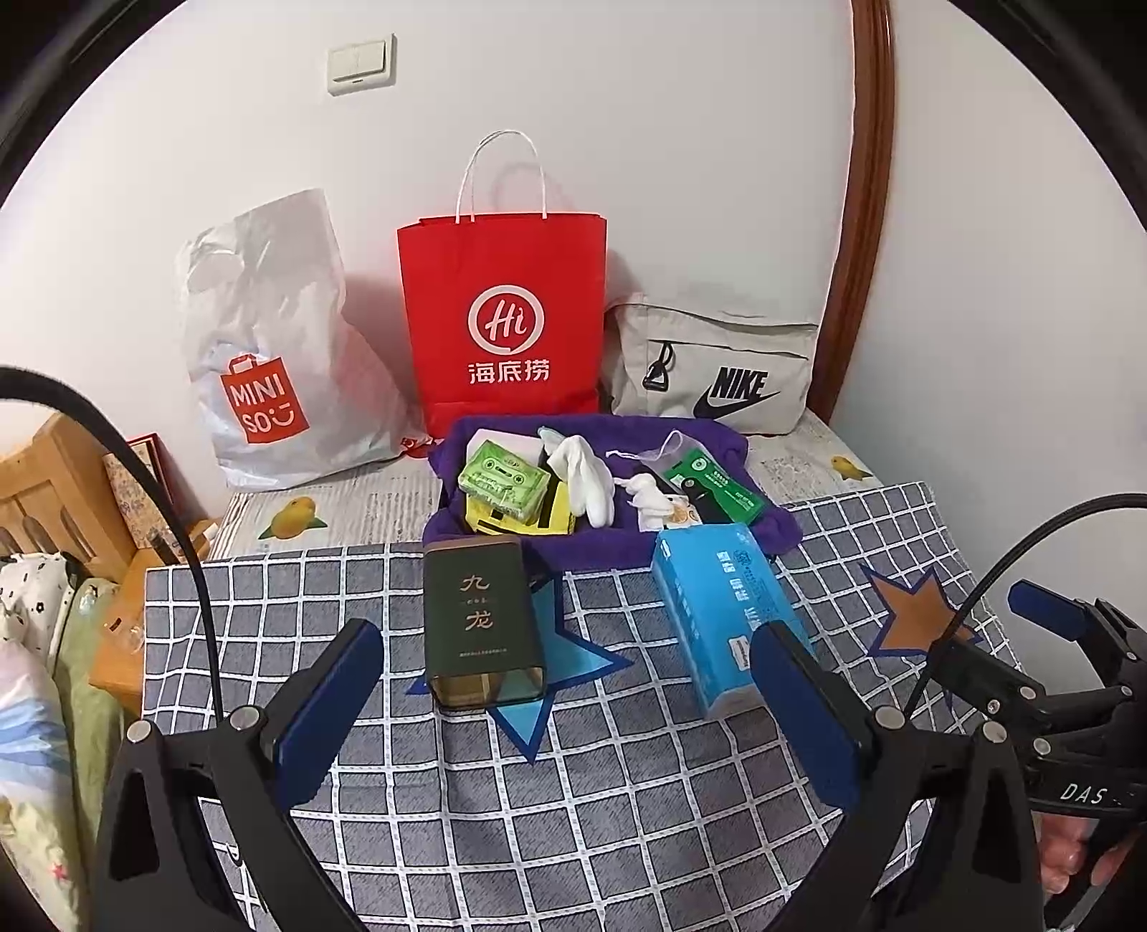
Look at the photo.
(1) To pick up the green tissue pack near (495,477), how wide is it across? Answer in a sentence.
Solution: The true width of the green tissue pack near (495,477) is 5 cm.
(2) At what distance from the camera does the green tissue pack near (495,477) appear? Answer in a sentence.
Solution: From where the picture was taken, the green tissue pack near (495,477) is about 40 cm away.
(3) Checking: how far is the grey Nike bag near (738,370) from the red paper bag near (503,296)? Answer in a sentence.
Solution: The estimated distance from the red paper bag near (503,296) to the grey Nike bag near (738,370) is 32 cm.
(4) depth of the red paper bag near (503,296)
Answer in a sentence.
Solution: The camera sees the red paper bag near (503,296) at a depth of 45 cm.
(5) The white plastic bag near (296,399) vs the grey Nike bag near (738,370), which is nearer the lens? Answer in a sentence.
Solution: The nearer to the camera, of the white plastic bag near (296,399) and the grey Nike bag near (738,370), is the white plastic bag.
